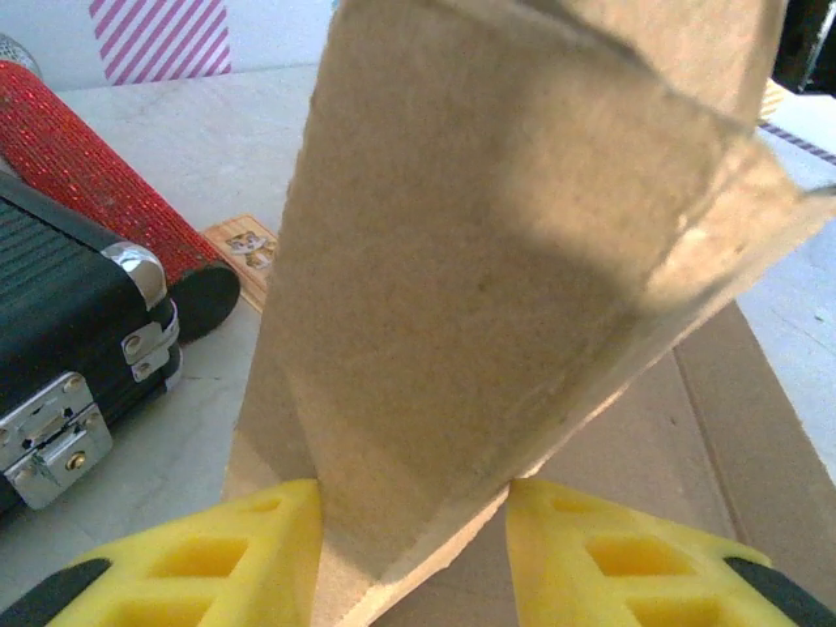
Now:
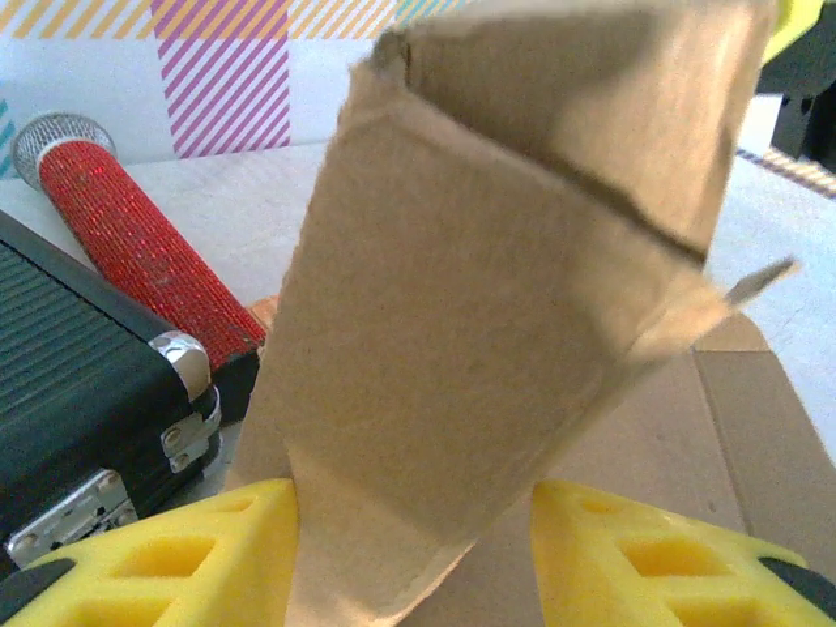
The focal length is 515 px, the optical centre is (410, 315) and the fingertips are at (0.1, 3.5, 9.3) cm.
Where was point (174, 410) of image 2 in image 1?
[132, 318]
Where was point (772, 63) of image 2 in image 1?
out of view
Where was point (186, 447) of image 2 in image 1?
[146, 356]
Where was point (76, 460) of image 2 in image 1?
[39, 361]
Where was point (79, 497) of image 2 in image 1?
[45, 395]
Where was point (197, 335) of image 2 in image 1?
[150, 250]
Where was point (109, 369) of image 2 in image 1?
[63, 277]
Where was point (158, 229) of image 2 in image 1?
[98, 152]
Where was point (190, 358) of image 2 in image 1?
[145, 268]
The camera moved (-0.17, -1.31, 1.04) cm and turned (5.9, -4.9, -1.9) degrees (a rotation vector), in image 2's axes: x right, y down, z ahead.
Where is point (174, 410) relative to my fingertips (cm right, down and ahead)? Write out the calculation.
In image 1: (132, 318)
Lens distortion: small
Corrected for the turn = (132, 318) rotated by (-5.9, 4.9, 1.9) degrees = (185, 362)
Shift in y = 362 - 410 = -48 px
Pixels from centre = 362 - 315 = 47 px
Depth = (focal length * move down - pixels from centre * move ahead) / shift = (515 * (-1.31) - 47 * 1.04) / (-48) = (-674.65 - 48.88) / (-48) = -723.53 / (-48) = 15.1 cm
Right of the camera = (x - centre x) * depth / focal length = (174 - 410) * 15.1 / 515 = -6.9 cm
Down from the camera = (y - centre y) * depth / focal length = (410 - 315) * 15.1 / 515 = 2.8 cm
From the fingertips = (right, down, depth) - fingertips = (-6.9, 2.8, 15.1) - (0.1, 3.5, 9.3) = (-7.0, -0.7, 5.8) cm
Between the fingers? no
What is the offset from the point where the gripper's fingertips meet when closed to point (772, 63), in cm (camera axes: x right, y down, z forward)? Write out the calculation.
In image 1: out of view, so can't triangulate
Depth ≈ 11.3 cm
Right of the camera ≈ 8.1 cm
Down from the camera ≈ -5.6 cm
From the fingertips = (right, down, depth) - fingertips = (8.1, -5.6, 11.3) - (0.1, 3.5, 9.3) = (8.0, -9.1, 2.0) cm
Between the fingers? no
